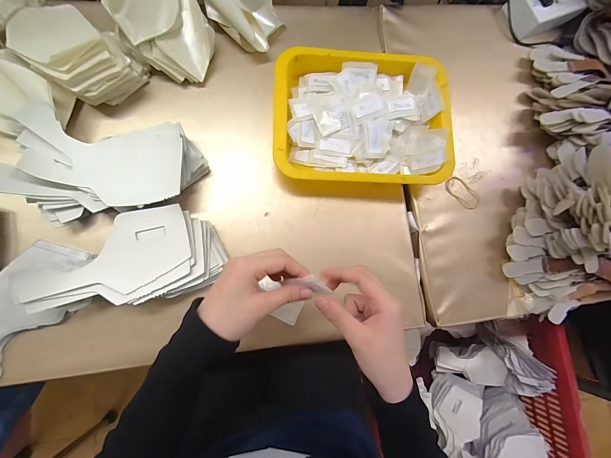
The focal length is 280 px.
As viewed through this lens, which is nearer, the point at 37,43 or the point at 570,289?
the point at 37,43

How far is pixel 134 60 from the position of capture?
0.387 meters

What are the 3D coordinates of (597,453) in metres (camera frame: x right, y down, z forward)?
(1.275, 0.982, 1.225)

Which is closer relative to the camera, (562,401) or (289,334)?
(289,334)

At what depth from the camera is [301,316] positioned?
0.385 m

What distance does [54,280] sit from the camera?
1.033 feet

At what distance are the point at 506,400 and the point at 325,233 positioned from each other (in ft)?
2.194

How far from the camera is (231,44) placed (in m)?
0.431

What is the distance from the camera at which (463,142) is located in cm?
44.6

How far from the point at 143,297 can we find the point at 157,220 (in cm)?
9.3

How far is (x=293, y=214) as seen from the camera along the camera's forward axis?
1.340ft

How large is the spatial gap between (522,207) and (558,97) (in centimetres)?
17.5

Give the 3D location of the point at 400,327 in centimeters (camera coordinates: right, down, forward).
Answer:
(9.1, 9.5, 27.1)

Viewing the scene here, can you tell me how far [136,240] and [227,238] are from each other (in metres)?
0.109

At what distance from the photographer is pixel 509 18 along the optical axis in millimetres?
489

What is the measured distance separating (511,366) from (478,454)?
22.1 centimetres

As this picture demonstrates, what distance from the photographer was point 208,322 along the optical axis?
246 millimetres

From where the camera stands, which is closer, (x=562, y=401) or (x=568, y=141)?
(x=568, y=141)

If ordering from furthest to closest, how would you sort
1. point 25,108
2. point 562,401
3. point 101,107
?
1. point 562,401
2. point 101,107
3. point 25,108

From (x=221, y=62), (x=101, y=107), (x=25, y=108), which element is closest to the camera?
(x=25, y=108)

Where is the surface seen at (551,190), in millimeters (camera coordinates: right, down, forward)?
(349, -55, 399)

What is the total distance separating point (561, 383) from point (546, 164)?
1.604 ft

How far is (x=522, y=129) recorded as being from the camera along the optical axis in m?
0.465
